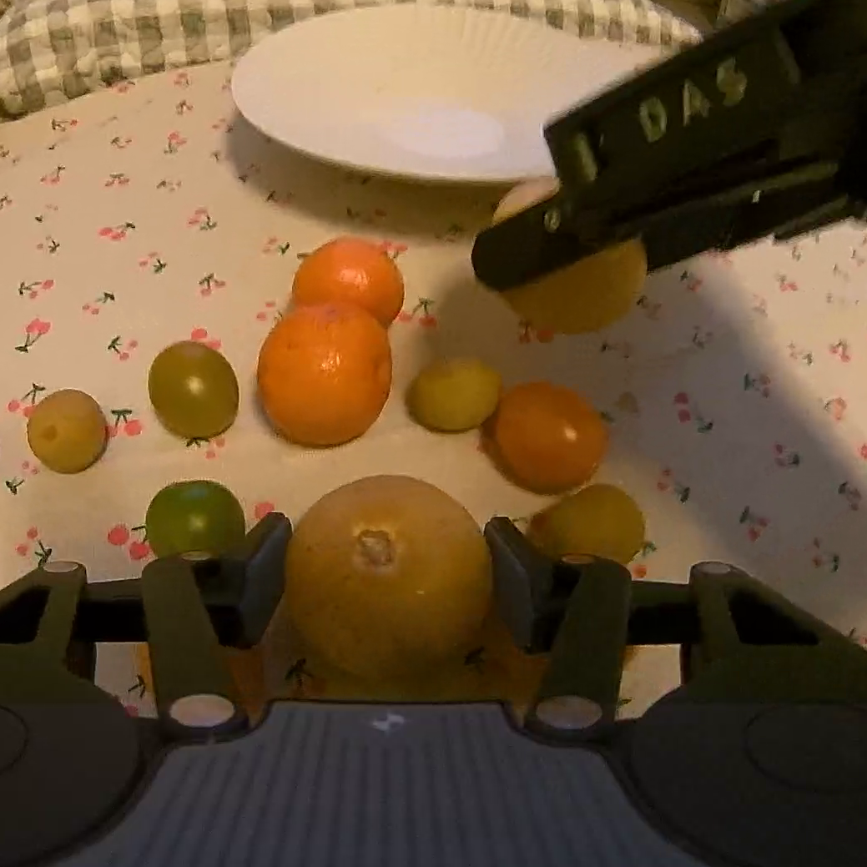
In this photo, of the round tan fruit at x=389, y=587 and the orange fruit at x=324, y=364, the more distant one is the orange fruit.
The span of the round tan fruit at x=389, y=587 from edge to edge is 0.04 m.
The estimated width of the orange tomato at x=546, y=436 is 0.03 m.
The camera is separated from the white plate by 0.32 m.
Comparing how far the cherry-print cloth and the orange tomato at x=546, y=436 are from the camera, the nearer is the orange tomato.
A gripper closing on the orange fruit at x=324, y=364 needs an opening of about 0.04 m.
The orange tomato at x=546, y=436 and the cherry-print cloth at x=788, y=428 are 0.11 m apart.
